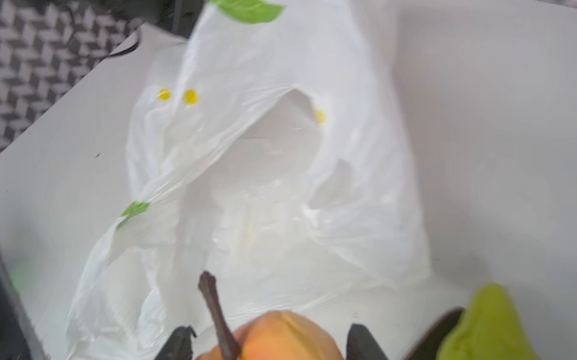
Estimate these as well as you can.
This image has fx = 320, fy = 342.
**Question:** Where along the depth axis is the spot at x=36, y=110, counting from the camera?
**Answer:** 55.7 cm

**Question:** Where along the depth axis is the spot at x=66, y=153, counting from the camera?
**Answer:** 48.3 cm

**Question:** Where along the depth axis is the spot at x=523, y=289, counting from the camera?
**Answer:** 29.8 cm

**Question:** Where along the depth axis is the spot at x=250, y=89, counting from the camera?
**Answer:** 24.2 cm

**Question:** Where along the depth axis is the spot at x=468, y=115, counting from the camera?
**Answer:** 38.3 cm

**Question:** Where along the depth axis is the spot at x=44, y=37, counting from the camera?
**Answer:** 50.3 cm

